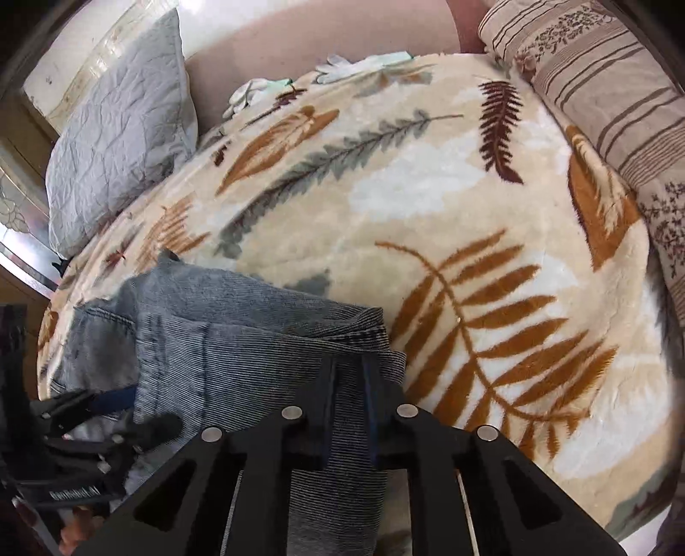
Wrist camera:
- Range to point x=528, y=115? Give it in meters. Use a full sentence.
- Point x=528, y=115 sits 0.182 m from the camera.
- From the camera's point of view, which is nearer: the pants @ x=240, y=342 or the blanket @ x=428, y=193? Use a full sentence.
- Measured from the camera, the closer of the pants @ x=240, y=342 and the blanket @ x=428, y=193 is the pants.
- From where this photo was taken, how far away is point x=240, y=310? Give it in meters. Use a full sentence.
- Point x=240, y=310 sits 0.149 m from the camera.
- What's the distance from my viewpoint to point x=438, y=340? Give it in meters. Use a full sentence.
- Point x=438, y=340 lies at roughly 0.129 m from the camera.
